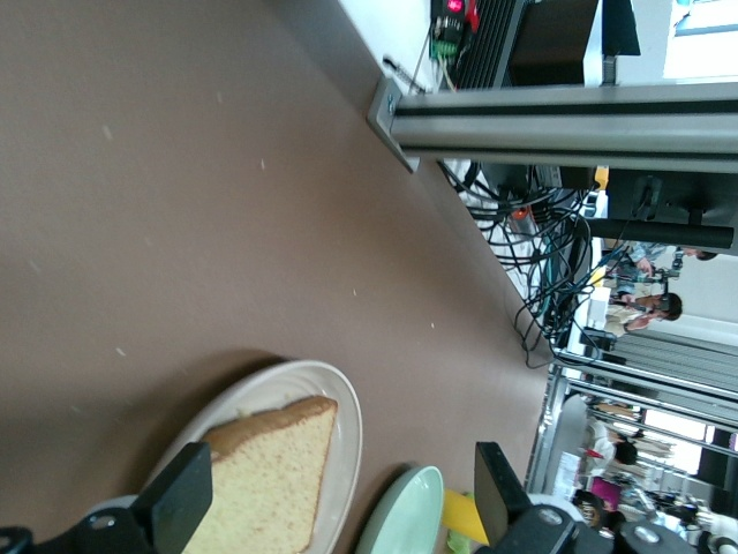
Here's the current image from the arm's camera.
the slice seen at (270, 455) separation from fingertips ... 12.6 cm
